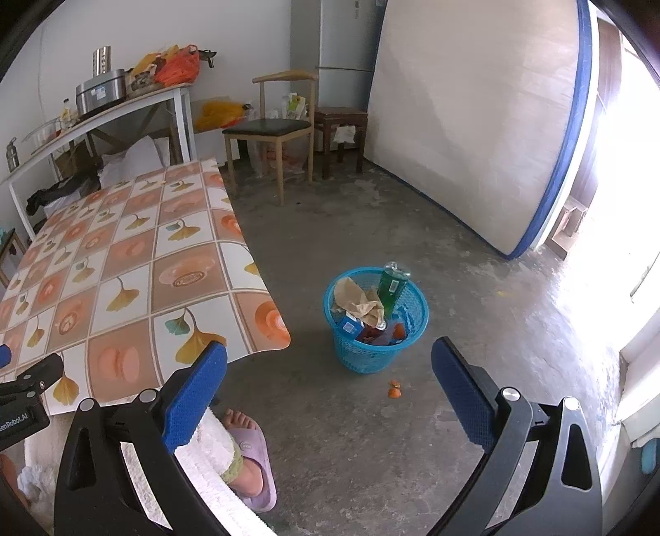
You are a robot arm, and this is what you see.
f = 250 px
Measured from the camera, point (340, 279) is 25.5 inches away.
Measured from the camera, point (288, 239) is 43.6 inches away.
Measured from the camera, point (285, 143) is 58.9 inches away.
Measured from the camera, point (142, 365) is 7.2 inches away.
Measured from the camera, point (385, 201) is 55.3 inches away.
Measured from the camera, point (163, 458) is 1.6 inches away.
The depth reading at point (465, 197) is 46.7 inches.
